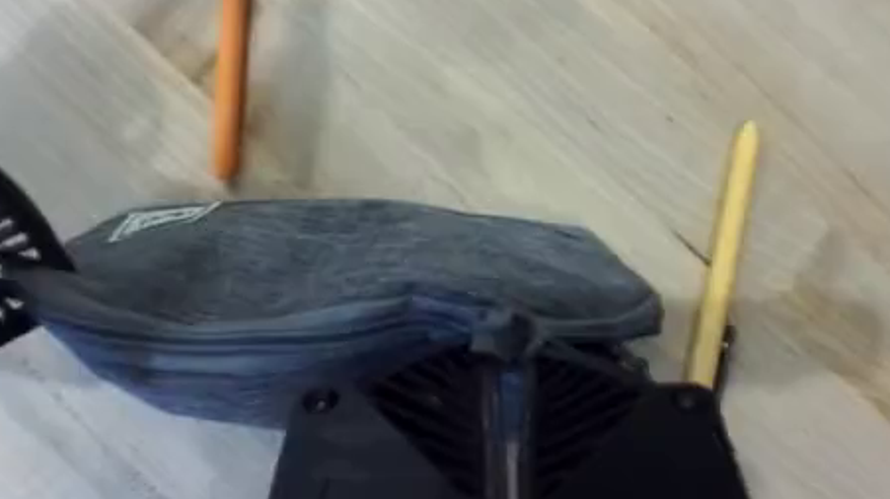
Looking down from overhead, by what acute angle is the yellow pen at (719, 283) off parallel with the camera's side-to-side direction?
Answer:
78 deg
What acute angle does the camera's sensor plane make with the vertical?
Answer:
80 deg
